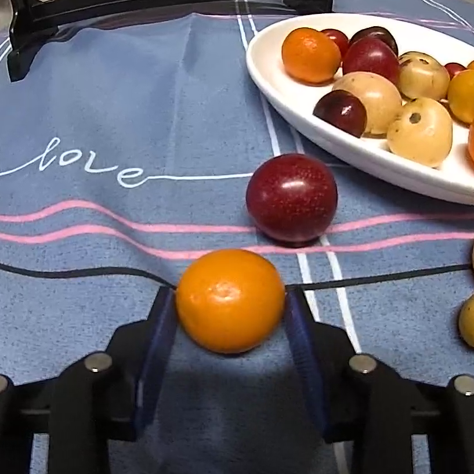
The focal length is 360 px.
(1) Suppose the image is mirrored top-to-bottom; is the red fruit at pixel (292, 194) then positioned higher in it than the round orange tangerine at pixel (230, 293)?
Solution: no
(2) If you pan a magnifier downward starting at the photo's top edge, which of the round orange tangerine at pixel (230, 293) or the red fruit at pixel (292, 194) does it pass over first?
Solution: the red fruit
